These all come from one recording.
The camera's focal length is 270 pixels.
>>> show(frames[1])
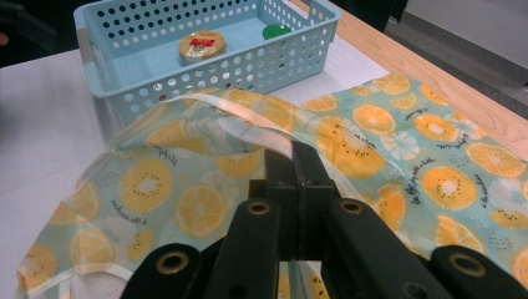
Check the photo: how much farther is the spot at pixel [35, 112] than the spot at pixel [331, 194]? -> approx. 27.6 centimeters
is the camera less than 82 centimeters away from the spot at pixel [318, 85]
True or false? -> true
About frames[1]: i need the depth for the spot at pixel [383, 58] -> approx. 43.4 centimeters
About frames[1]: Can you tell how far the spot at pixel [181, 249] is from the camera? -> approx. 6.0 centimeters
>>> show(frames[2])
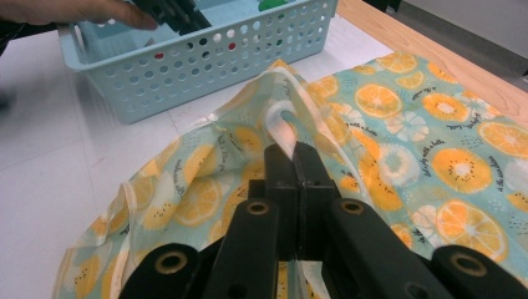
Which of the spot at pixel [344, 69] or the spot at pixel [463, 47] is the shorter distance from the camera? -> the spot at pixel [344, 69]
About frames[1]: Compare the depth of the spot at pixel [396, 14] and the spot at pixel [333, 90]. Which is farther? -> the spot at pixel [396, 14]
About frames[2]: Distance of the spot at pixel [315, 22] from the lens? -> approx. 31.4 centimeters
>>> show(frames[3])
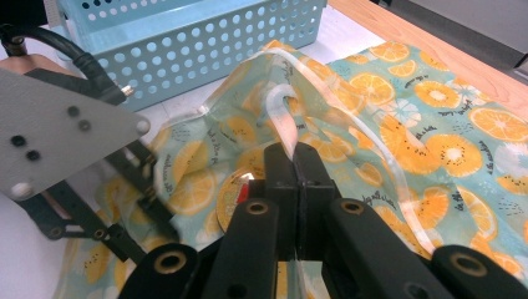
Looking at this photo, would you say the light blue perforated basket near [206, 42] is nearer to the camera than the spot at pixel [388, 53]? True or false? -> true
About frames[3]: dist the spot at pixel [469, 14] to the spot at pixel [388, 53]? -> approx. 144.2 centimeters
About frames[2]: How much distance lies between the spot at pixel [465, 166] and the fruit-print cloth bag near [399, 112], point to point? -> approx. 8.0 centimeters
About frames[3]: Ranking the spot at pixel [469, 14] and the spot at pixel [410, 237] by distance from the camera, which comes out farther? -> the spot at pixel [469, 14]
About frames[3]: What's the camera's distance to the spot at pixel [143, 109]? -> approx. 29.8 centimeters
